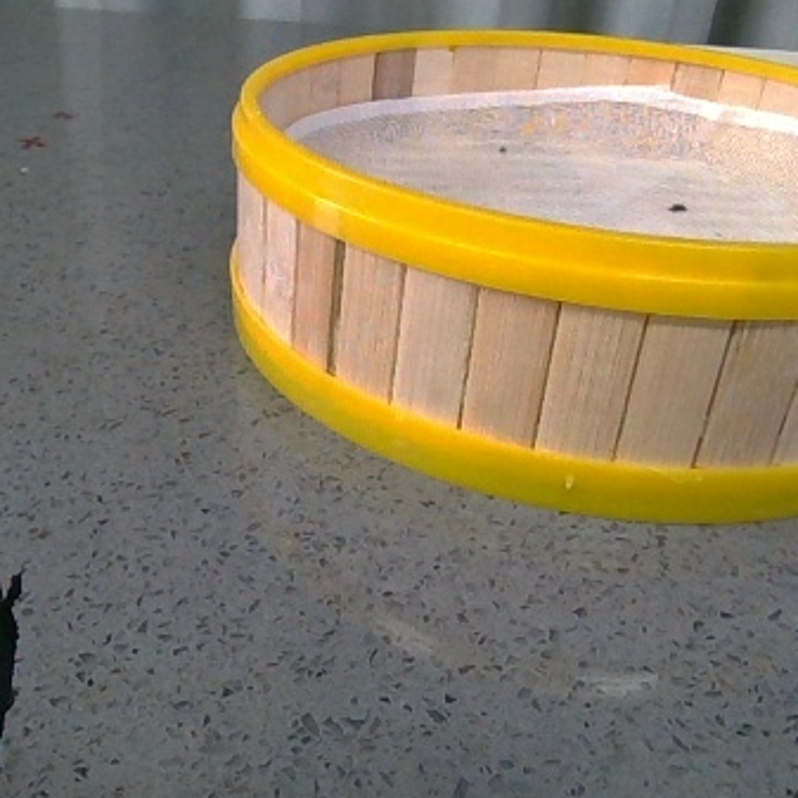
Query: fingers to the steamer basket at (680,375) how far
[A] 196 mm [B] 315 mm [C] 122 mm
Result: [C] 122 mm
